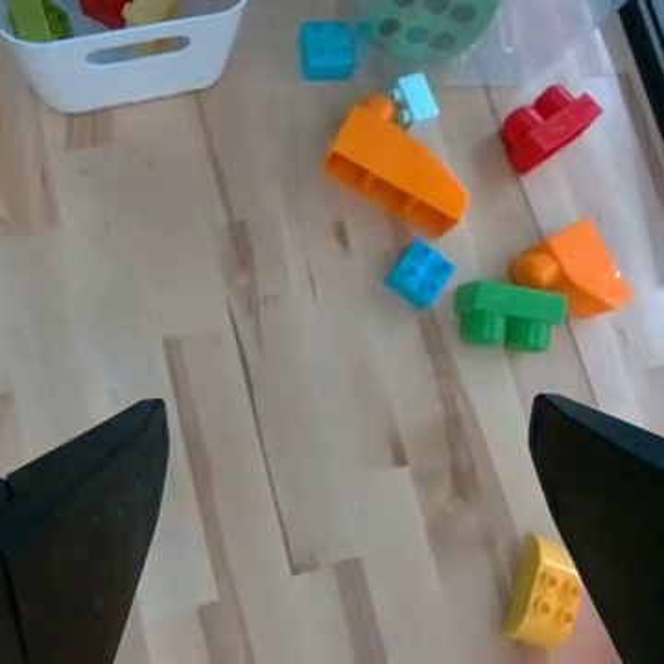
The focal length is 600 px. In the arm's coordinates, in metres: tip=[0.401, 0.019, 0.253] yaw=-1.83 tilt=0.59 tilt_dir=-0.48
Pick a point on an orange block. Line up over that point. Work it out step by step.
Orange block: pixel (380, 163)
Where the gripper would land: (263, 451)
Offset right in the picture ≈ 0.069 m
Offset up in the picture ≈ 0.178 m
Picture right, in the arm's axes = (cos(yaw), sin(yaw)) = (cos(-1.83), sin(-1.83)) = (-0.256, -0.967)
Picture up, in the arm's axes = (-sin(yaw), cos(yaw)) = (0.967, -0.256)
Move = offset right × picture right + offset up × picture up = 0.069 × (-0.256, -0.967) + 0.178 × (0.967, -0.256) = (0.154, -0.112) m
New position = tip + move = (0.401, 0.019) + (0.154, -0.112) = (0.555, -0.093) m
Length of the move = √(0.154² + (-0.112)²) = 0.190 m
Lined up before the move (within 0.02 m)? 0.190 ≥ 0.02, so no
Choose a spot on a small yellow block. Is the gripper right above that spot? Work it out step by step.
Small yellow block: pixel (541, 618)
Where the gripper would land: (263, 451)
Offset right in the picture ≈ 0.168 m
Offset up in the picture ≈ -0.098 m
Picture right, in the arm's axes = (cos(yaw), sin(yaw)) = (cos(-1.83), sin(-1.83)) = (-0.256, -0.967)
Picture up, in the arm's axes = (-sin(yaw), cos(yaw)) = (0.967, -0.256)
Move = offset right × picture right + offset up × picture up = 0.168 × (-0.256, -0.967) + (-0.098) × (0.967, -0.256) = (-0.138, -0.137) m
New position = tip + move = (0.401, 0.019) + (-0.138, -0.137) = (0.263, -0.118) m
Length of the move = √((-0.138)² + (-0.137)²) = 0.194 m
Lined up (within 0.02 m)? 0.194 ≥ 0.02, so no
